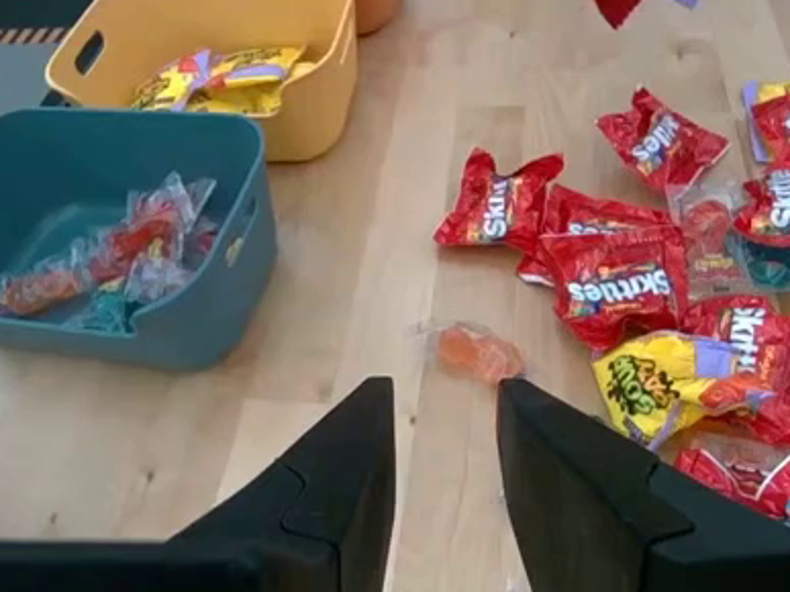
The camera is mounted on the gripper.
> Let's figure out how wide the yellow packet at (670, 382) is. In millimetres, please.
45
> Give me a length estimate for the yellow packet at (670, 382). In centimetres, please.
6.3
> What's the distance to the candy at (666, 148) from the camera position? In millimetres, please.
401
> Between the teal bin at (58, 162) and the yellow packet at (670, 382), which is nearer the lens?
yellow packet
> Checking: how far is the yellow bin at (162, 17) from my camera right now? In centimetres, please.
52.1
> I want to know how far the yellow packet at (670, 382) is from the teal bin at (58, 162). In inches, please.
15.6
